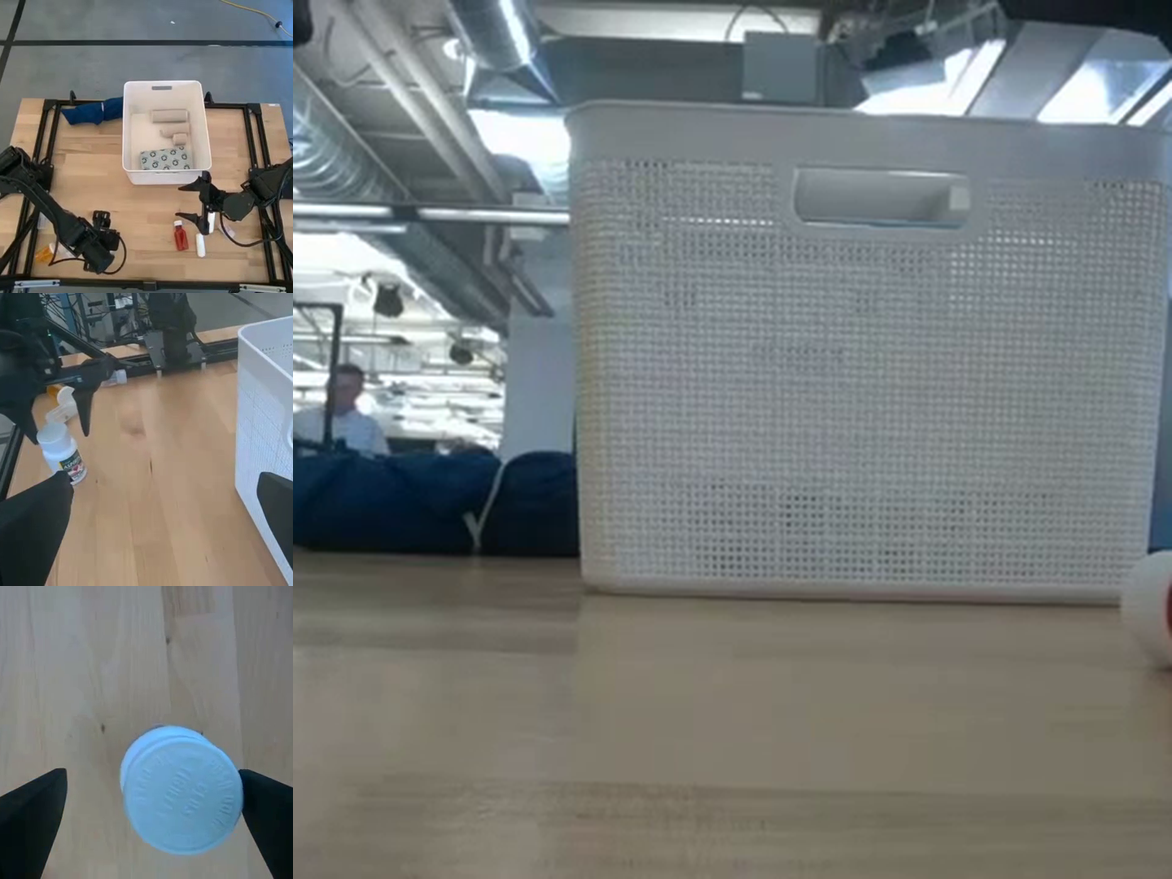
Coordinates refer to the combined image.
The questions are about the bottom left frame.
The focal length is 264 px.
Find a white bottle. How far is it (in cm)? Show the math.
Position in the image: (183, 799)
Edge pixels: (121, 790), (243, 790)
Size in the image = 243 − 121 = 122 px
Real size ≈ 4.3 cm
Depth = focal length × real size ÷ size in the image = 264 × 4.3 ÷ 122 = 9.3 cm
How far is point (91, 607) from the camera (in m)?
0.19
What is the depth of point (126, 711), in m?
0.19
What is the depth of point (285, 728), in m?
0.18
